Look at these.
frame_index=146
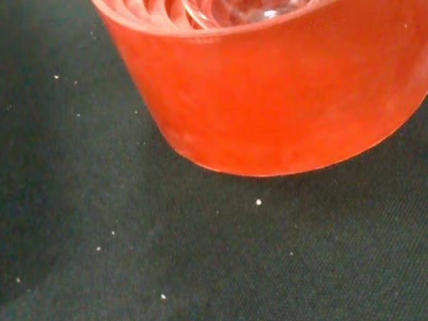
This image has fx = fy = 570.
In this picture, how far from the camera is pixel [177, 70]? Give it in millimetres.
Approx. 137 millimetres
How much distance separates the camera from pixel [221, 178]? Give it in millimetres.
Approx. 162 millimetres
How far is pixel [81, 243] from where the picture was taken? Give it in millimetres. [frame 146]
Approx. 161 millimetres
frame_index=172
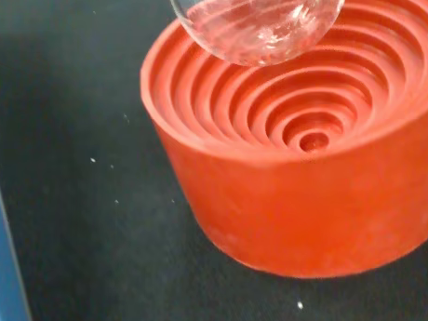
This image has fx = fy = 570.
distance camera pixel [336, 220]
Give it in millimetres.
Approx. 148 millimetres
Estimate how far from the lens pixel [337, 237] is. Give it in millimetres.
Approx. 152 millimetres
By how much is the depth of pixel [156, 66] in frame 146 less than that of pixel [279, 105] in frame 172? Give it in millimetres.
52 millimetres
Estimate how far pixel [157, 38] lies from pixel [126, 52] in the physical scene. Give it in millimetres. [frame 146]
Approx. 20 millimetres
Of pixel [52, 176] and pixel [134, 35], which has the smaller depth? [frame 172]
Pixel [52, 176]
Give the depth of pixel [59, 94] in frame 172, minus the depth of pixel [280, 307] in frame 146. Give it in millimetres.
140 millimetres
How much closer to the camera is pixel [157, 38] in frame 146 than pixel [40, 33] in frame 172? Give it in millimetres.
187 millimetres
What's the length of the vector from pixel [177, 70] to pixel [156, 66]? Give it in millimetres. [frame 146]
Approx. 7 millimetres
